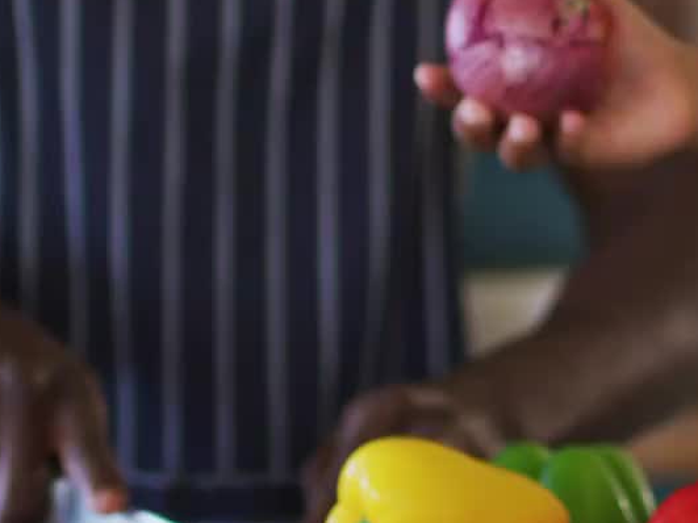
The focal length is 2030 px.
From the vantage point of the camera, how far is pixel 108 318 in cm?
148

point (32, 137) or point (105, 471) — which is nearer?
point (105, 471)

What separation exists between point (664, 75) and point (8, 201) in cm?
59

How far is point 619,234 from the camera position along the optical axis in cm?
153

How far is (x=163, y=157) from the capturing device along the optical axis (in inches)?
57.3

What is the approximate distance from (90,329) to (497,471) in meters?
0.54

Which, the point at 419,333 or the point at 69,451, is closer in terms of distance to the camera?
the point at 69,451

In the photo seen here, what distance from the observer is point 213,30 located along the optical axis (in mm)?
1448

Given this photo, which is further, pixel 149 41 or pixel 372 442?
pixel 149 41

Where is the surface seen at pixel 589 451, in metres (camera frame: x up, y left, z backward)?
(-0.10, -0.13, -1.06)

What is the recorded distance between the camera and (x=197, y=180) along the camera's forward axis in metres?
1.46

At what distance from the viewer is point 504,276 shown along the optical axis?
3.00 m

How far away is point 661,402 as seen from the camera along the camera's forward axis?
149cm

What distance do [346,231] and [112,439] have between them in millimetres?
225

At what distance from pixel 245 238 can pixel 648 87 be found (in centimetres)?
49

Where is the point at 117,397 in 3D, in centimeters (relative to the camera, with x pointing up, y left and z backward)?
(-10, 17, -148)

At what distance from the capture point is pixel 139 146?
1455 millimetres

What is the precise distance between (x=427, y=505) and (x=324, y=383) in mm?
518

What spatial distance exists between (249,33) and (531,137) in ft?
1.56

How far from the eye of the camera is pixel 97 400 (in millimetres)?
1196

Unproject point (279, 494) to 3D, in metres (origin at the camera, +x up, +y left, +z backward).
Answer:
(-0.17, 0.05, -1.47)
